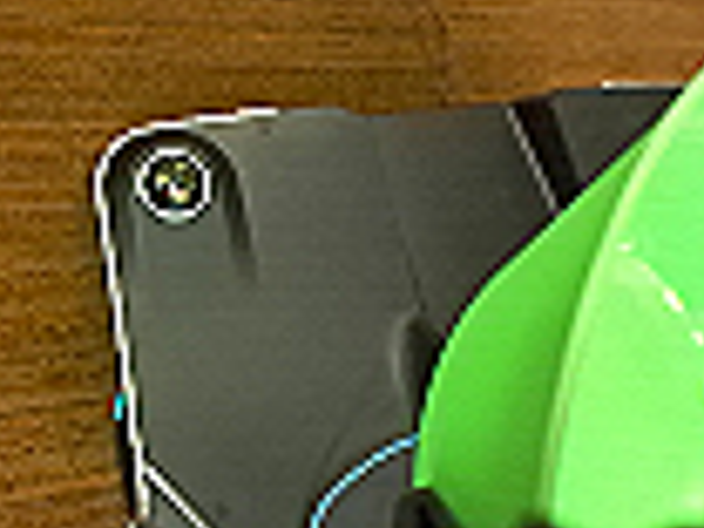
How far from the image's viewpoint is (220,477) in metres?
0.42

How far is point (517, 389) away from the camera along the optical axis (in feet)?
0.39

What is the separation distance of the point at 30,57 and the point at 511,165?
1.759 feet

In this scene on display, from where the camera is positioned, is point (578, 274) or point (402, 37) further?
point (402, 37)

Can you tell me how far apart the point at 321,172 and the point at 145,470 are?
0.855ft

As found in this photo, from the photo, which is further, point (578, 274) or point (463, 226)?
point (463, 226)

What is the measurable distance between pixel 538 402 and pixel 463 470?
27 mm

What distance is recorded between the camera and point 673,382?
0.18m

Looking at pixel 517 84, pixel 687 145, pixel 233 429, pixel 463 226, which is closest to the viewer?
pixel 687 145

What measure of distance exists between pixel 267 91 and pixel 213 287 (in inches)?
11.52

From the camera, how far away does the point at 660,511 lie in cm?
17.1

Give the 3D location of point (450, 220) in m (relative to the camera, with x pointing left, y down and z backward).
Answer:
(-0.091, -0.041, -0.575)

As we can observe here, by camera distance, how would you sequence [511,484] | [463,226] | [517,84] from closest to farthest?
[511,484] < [463,226] < [517,84]

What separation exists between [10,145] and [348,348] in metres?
0.42

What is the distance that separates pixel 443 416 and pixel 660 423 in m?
0.07

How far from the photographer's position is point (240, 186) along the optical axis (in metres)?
0.48

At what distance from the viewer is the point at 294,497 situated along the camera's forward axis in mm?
425

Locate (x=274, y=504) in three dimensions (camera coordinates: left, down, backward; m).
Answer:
(0.053, 0.164, -0.420)

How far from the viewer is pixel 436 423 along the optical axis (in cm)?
14.8

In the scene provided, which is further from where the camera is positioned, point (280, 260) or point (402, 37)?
point (402, 37)

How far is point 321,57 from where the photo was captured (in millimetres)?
717

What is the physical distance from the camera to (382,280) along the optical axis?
48.9 centimetres

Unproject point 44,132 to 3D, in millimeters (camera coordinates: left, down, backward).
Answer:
(316, -136, -620)
